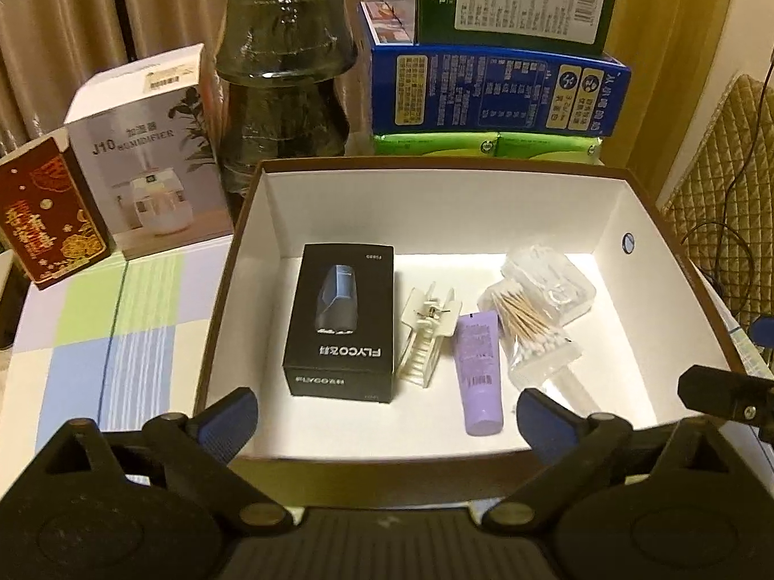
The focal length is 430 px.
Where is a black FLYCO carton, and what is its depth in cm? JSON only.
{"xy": [340, 324], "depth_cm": 31.7}
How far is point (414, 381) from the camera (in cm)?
33.7
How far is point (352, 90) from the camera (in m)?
0.419
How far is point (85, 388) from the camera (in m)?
0.314
